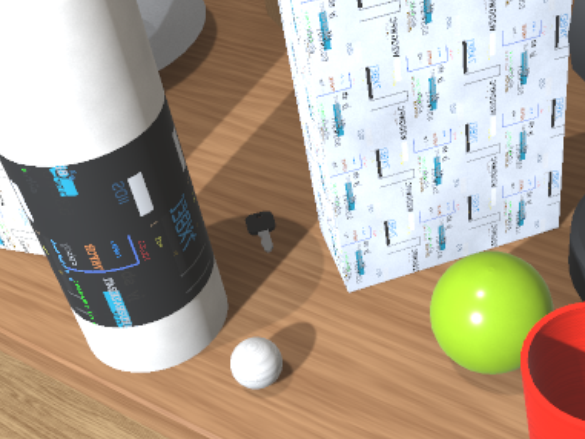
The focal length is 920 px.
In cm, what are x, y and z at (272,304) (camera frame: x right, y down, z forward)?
(-1.2, 5.3, 56.9)

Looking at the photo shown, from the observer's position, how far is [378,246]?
0.547 metres

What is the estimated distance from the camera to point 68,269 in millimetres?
496

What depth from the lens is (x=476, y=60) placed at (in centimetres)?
48.1

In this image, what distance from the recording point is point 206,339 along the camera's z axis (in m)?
0.549

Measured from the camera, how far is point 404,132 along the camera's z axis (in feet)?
1.635

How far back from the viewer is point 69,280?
50.4 cm

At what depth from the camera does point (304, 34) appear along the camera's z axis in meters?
0.447

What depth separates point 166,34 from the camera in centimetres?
82.2

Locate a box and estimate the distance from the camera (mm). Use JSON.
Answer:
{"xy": [430, 74], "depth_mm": 479}

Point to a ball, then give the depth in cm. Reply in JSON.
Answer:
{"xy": [487, 310], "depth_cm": 46.0}

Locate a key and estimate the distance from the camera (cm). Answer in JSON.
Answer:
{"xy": [261, 227], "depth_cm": 61.9}
